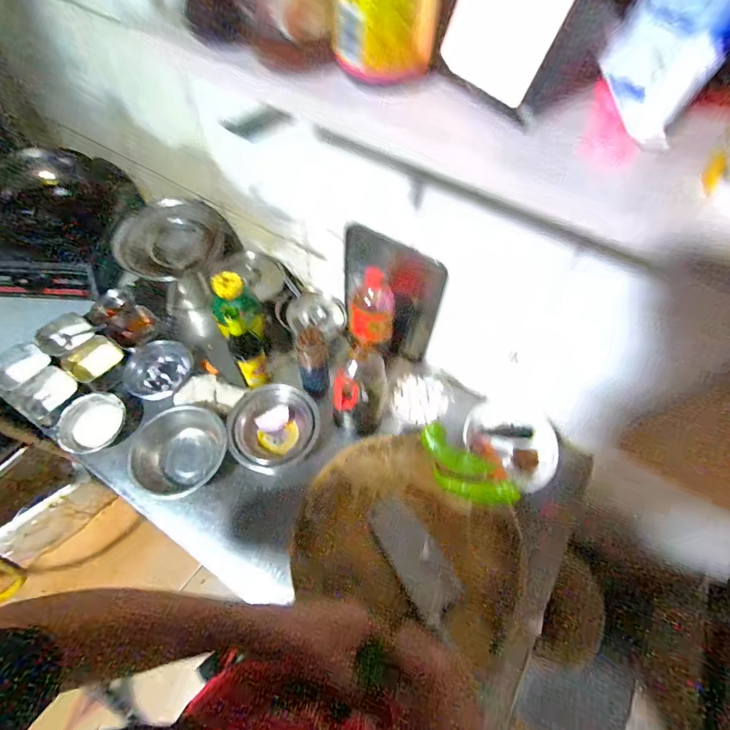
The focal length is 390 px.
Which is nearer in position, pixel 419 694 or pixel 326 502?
pixel 419 694

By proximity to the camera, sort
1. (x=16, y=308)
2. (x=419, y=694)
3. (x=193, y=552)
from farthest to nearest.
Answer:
(x=16, y=308) > (x=193, y=552) > (x=419, y=694)

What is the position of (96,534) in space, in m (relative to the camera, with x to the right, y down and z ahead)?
(-1.139, 0.720, 1.658)

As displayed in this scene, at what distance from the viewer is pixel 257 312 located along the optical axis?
2.885ft

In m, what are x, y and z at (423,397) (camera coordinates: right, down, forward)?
(0.127, 0.071, 0.851)

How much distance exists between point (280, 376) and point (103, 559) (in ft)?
4.309

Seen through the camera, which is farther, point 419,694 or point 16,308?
point 16,308

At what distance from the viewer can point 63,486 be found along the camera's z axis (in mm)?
1478

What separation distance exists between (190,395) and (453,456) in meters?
0.595

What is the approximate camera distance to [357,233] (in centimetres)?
76.7

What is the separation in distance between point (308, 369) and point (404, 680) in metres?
0.552

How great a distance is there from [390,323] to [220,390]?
42.5 cm

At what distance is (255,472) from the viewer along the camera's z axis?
80.0 cm

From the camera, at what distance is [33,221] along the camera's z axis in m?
1.122

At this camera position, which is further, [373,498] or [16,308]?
[16,308]

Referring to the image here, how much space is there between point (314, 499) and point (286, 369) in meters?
0.426

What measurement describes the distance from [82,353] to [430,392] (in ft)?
2.740

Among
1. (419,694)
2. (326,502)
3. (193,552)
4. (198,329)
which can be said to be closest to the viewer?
(419,694)

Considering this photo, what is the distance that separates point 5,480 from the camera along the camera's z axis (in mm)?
1304

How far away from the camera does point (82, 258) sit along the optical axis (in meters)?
1.175

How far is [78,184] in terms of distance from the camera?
111.2 cm

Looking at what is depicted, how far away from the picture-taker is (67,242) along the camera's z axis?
117.6cm

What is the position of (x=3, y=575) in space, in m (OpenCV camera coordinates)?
(-1.378, 0.803, 1.488)
